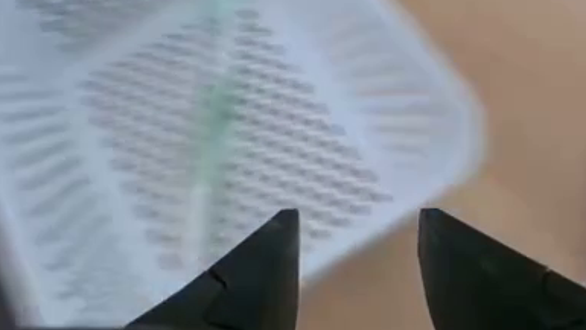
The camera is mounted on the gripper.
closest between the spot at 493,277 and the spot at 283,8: The spot at 493,277.
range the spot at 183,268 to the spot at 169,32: 12.9 cm.
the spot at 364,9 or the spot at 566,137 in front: The spot at 364,9.
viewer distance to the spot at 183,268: 22.6 cm.
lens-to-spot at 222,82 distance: 25.7 cm.
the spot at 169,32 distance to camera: 27.1 cm.
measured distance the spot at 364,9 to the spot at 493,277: 12.7 cm.
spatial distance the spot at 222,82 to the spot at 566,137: 17.2 cm.
